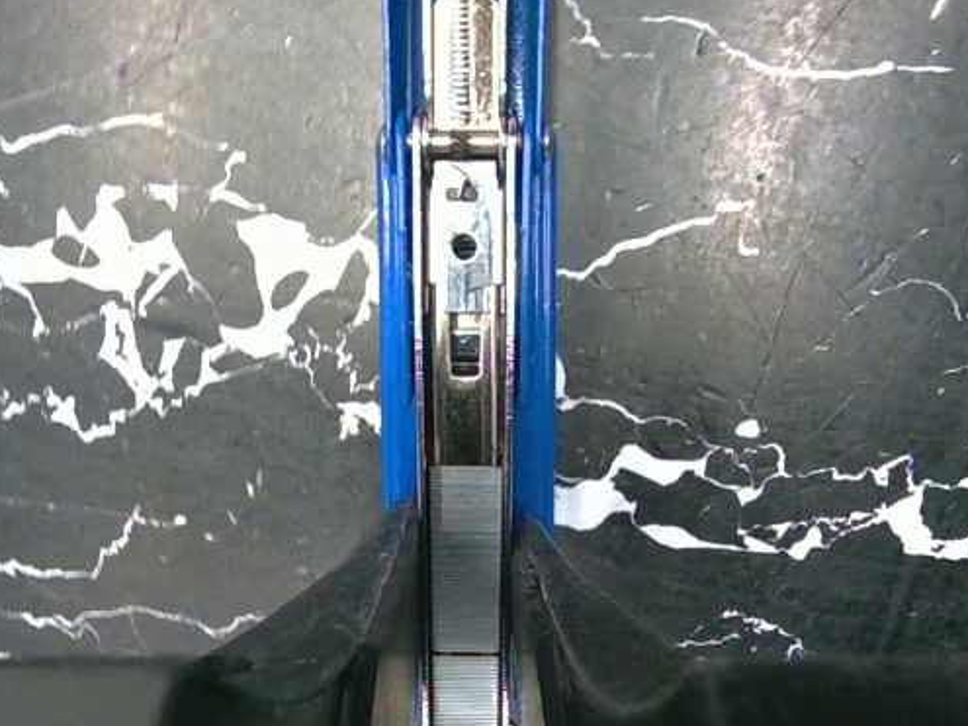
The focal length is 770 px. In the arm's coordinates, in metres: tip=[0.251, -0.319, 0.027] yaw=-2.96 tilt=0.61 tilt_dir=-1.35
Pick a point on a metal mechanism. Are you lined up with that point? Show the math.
Metal mechanism: pixel (462, 141)
Spot straight below the gripper: (469, 511)
Error right in the image ≈ 0.000 m
Error up in the image ≈ 0.069 m
Image right, in the arm's axes = (cos(yaw), sin(yaw)) = (cos(-2.96), sin(-2.96)) = (-0.984, -0.181)
Image up, in the arm's axes = (-sin(yaw), cos(yaw)) = (0.181, -0.984)
Move = error right × image right + error up × image up = 0.000 × (-0.984, -0.181) + 0.069 × (0.181, -0.984) = (0.012, -0.068) m
New position = tip + move = (0.251, -0.319) + (0.012, -0.068) = (0.263, -0.387) m
Length of the move = √(0.012² + (-0.068)²) = 0.069 m
Lined up (within 0.02 m)? 0.069 ≥ 0.02, so no
